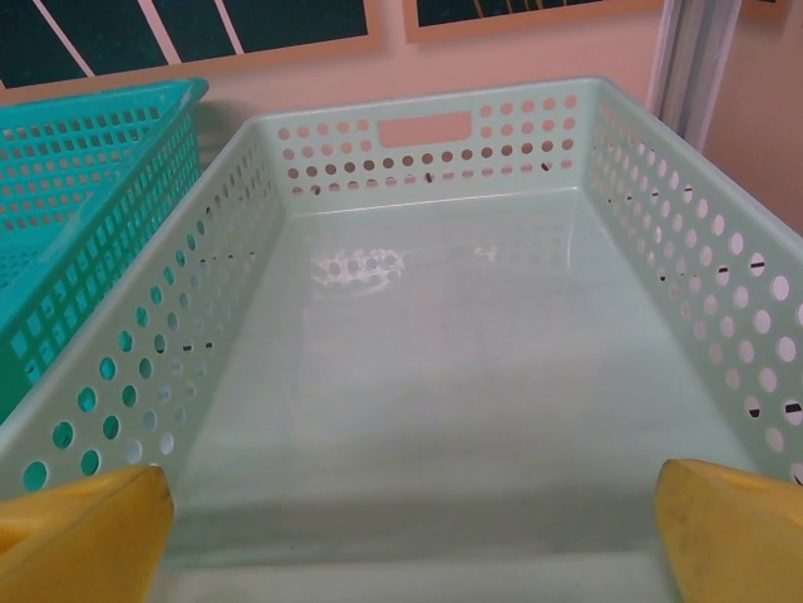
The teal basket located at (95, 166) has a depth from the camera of 0.40 metres.
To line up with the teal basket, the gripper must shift left.
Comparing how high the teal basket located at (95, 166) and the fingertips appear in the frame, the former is higher.
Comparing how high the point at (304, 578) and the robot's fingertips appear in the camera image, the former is lower.
